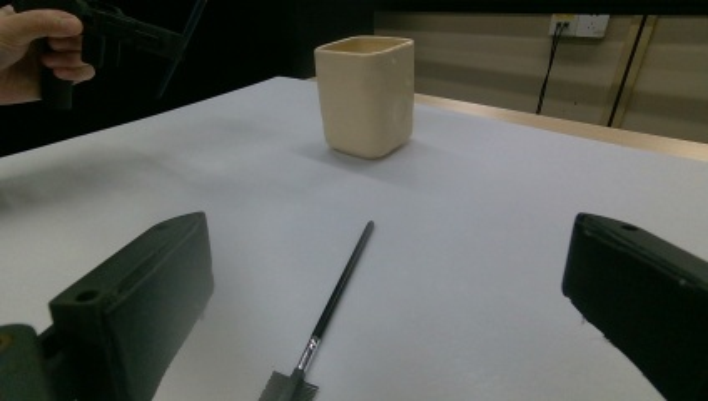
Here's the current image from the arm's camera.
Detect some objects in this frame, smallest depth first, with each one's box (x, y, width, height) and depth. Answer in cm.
1. beige cup: [314, 35, 100, 124]; 33.7 cm
2. white power outlet: [576, 15, 33, 23]; 119.4 cm
3. white power outlet: [548, 13, 30, 24]; 122.9 cm

